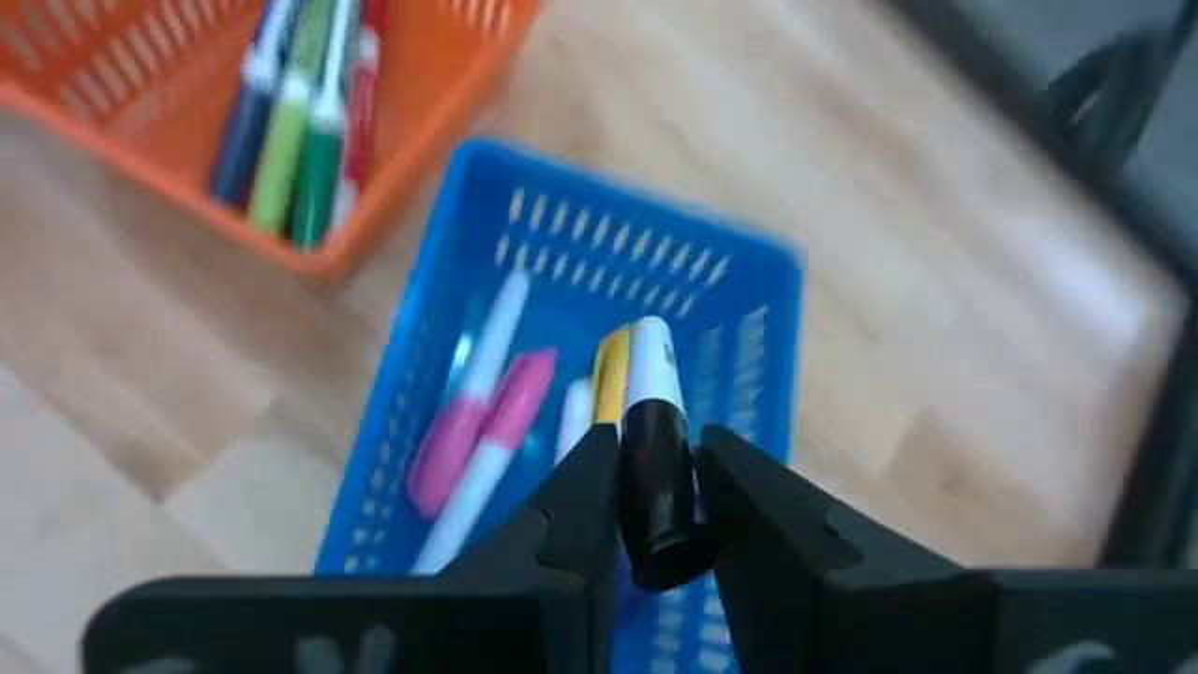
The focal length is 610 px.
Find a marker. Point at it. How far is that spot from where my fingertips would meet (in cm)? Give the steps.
Where the fingertips would meet: pixel (661, 443), depth: about 10.9 cm
Marker: pixel (452, 439), depth: about 18.8 cm
Ahead = object depth - fingertip depth = 18.8 - 10.9 = 7.9 cm
Right of the fingertips: about -5.7 cm
Down from the fingertips: about 1.2 cm
Total distance = sqrt(ahead^2 + right^2 + down^2) = sqrt(7.9^2 + (-5.7)^2 + 1.2^2) = 9.8 cm
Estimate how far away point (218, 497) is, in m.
0.181
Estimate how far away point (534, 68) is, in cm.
25.4
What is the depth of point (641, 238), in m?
0.198
